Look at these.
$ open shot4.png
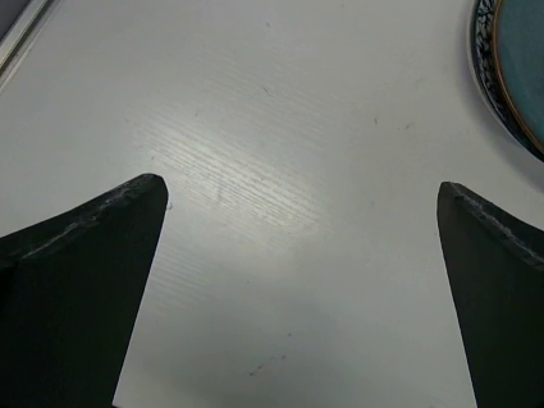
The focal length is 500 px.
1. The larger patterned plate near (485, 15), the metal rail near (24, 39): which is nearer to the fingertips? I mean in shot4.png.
the larger patterned plate
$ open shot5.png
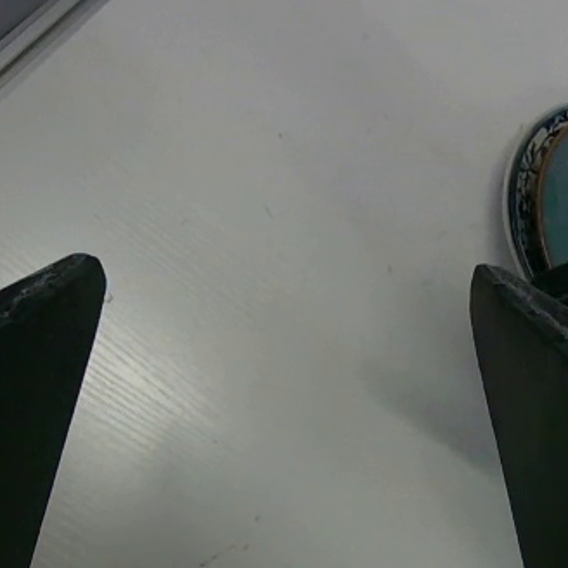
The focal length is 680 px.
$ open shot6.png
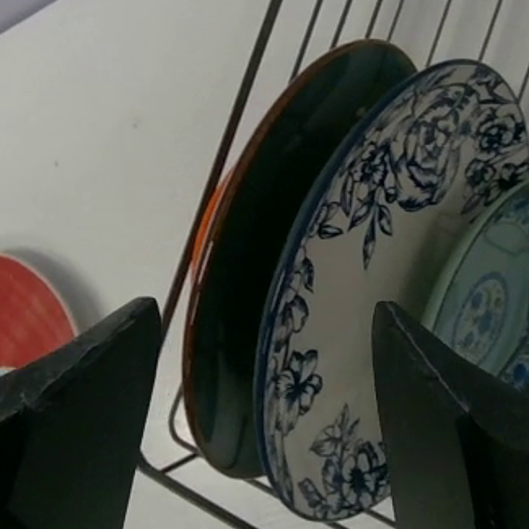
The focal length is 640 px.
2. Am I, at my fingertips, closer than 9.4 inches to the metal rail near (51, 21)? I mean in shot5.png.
no
